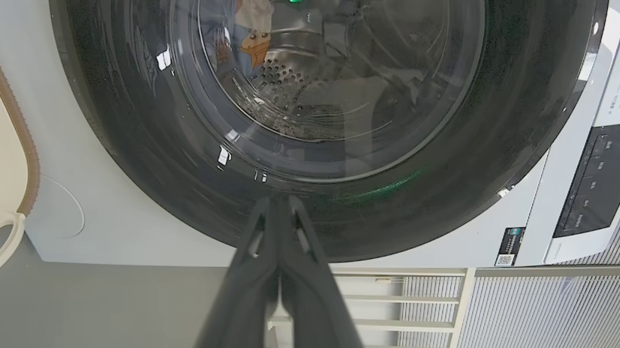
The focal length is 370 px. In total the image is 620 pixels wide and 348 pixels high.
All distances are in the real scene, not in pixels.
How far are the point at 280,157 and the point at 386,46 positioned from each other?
16.5 centimetres

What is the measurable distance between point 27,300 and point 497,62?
0.67m

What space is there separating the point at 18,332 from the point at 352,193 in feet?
1.68

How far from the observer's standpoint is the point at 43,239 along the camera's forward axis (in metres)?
0.49

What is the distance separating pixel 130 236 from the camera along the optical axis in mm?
473

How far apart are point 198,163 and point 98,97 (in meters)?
0.11

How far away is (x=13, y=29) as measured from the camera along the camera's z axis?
12.86 inches

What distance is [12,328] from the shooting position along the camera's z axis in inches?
19.26

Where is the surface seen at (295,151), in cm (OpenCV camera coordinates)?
(-1.8, -2.6, 41.7)

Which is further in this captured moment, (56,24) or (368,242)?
(368,242)

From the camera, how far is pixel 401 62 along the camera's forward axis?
14.60 inches

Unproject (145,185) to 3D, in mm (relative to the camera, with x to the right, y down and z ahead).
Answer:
(-174, 13, 374)

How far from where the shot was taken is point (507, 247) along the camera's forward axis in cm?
44.1

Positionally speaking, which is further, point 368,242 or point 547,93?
point 368,242

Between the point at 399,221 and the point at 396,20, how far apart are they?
0.20 m

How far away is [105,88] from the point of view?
32.0cm

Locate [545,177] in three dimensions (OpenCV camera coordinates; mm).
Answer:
(239, 3, 384)

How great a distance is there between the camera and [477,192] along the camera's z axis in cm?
36.2

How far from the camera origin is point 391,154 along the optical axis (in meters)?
0.39

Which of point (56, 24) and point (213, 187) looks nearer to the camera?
point (56, 24)

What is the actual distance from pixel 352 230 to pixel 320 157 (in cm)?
8.6
